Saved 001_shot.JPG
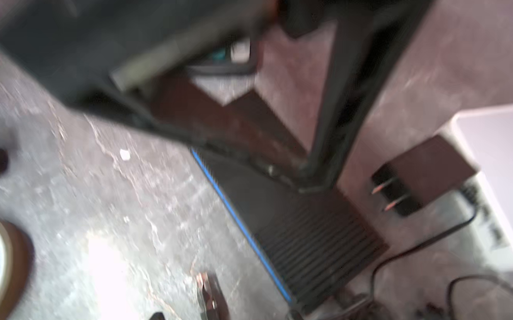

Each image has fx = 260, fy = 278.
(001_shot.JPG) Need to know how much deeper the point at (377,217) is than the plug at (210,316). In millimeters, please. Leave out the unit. 51
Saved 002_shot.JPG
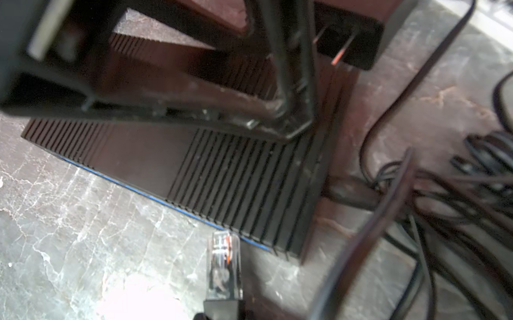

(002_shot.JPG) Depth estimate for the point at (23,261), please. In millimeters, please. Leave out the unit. 119
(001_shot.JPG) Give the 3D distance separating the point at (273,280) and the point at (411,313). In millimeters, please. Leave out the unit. 87
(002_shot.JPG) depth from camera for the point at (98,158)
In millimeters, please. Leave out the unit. 109
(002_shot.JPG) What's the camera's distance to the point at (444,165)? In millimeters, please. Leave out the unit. 110
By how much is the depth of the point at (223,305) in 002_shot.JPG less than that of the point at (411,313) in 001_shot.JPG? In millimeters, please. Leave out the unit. 91
